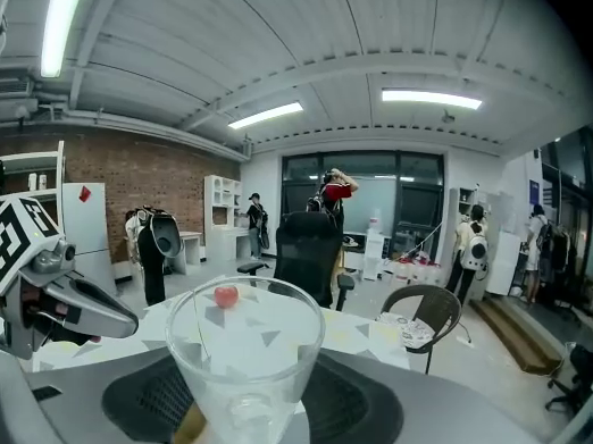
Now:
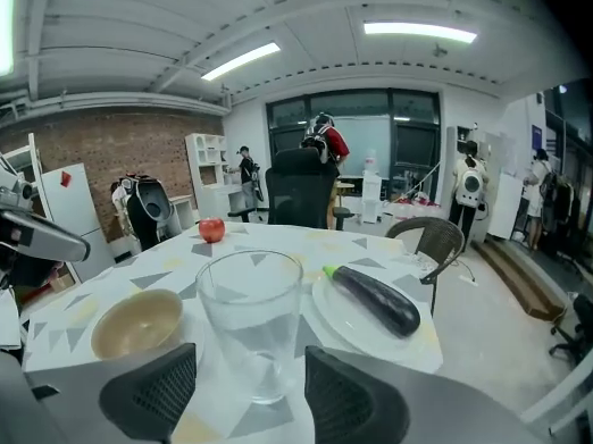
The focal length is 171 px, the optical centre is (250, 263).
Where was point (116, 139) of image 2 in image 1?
[140, 166]
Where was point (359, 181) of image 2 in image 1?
[362, 238]
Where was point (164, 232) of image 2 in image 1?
[169, 263]
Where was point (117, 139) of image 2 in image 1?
[141, 166]
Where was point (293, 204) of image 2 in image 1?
[300, 266]
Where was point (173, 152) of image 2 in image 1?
[190, 189]
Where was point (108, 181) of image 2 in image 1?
[125, 204]
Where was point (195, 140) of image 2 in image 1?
[214, 181]
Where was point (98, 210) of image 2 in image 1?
[109, 230]
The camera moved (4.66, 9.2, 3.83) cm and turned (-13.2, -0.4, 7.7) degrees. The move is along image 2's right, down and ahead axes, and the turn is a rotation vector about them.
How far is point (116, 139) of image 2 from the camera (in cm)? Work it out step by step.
In image 1: (140, 166)
Lens distortion: too large to triangulate
Depth by eye ≈ 202.2 cm
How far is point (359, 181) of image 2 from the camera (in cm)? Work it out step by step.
In image 1: (362, 238)
Lens distortion: too large to triangulate
Depth by eye ≈ 286.5 cm
